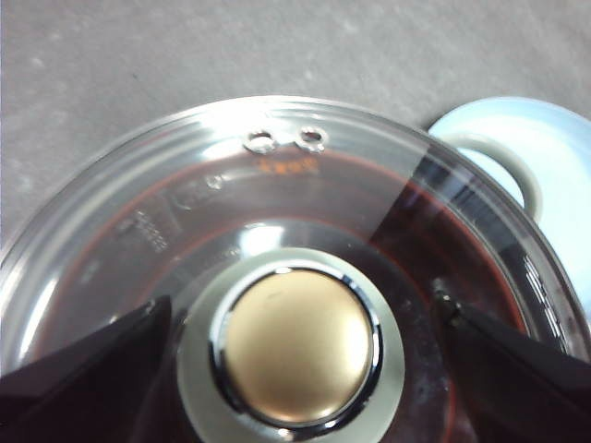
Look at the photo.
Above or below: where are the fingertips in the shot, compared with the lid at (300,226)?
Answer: below
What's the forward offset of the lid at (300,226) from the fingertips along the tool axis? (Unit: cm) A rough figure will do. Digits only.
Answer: 9
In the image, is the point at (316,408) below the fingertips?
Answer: yes
